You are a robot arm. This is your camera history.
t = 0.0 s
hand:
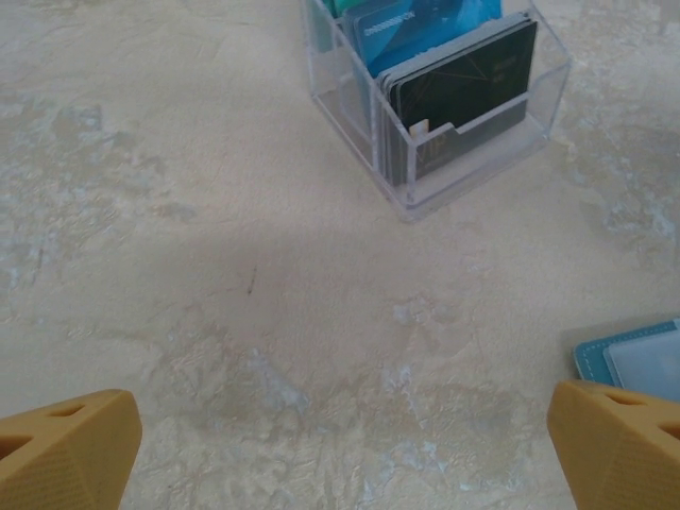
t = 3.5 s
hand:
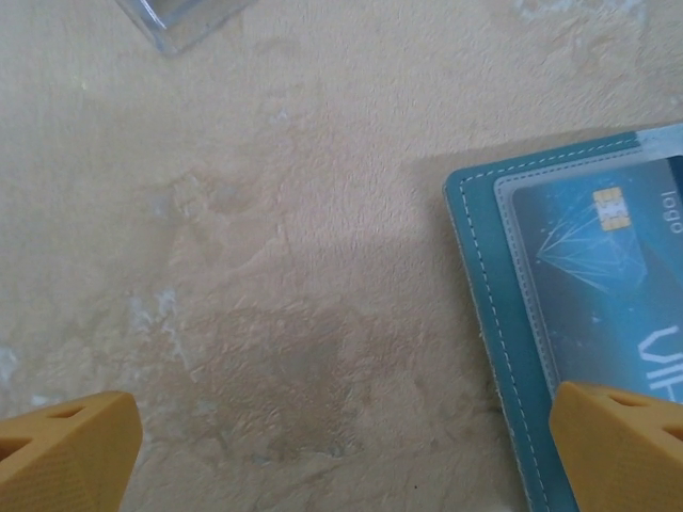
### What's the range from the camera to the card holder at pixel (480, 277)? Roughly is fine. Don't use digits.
One hundred ten millimetres

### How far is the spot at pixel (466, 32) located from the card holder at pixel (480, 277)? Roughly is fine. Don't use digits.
Seventy-eight millimetres

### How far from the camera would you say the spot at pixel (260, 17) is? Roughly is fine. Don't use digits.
One hundred thirty-one millimetres

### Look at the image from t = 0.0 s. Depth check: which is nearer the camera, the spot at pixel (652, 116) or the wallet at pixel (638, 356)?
The wallet at pixel (638, 356)

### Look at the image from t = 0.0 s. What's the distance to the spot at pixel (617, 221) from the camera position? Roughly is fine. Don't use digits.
Two hundred twenty-six millimetres

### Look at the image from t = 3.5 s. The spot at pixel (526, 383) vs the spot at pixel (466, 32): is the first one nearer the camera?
Yes

